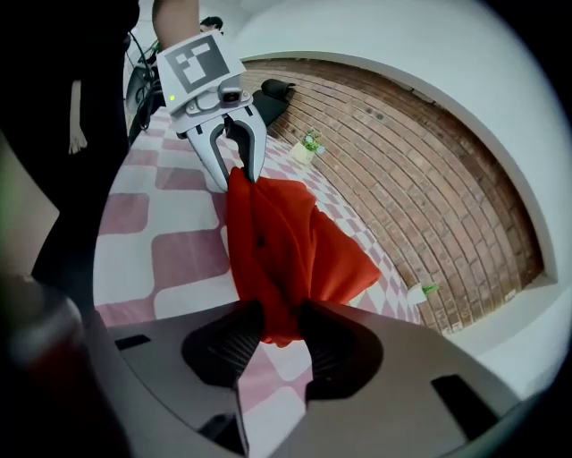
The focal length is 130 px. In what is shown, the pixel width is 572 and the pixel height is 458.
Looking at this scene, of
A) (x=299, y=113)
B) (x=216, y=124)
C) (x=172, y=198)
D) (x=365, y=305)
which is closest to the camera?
(x=216, y=124)

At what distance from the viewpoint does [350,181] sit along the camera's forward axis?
0.630 meters

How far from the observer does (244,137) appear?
168 millimetres

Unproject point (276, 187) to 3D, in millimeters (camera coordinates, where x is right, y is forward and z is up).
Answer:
(-8, 180, 64)

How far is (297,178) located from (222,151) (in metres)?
0.266

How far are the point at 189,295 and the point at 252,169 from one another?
173 millimetres

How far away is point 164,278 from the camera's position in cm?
10.5

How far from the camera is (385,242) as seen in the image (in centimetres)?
54.4

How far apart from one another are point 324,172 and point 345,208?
0.972ft

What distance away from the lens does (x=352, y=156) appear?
0.599m

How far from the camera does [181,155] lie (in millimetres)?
219

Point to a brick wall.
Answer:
(420, 171)

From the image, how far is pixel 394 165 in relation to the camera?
467 mm

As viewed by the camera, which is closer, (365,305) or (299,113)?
(365,305)

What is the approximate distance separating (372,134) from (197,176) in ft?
2.532

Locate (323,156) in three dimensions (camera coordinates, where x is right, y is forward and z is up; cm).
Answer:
(24.5, 71.5, 46.0)

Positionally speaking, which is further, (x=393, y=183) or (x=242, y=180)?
(x=393, y=183)

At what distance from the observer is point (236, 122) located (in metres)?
0.140
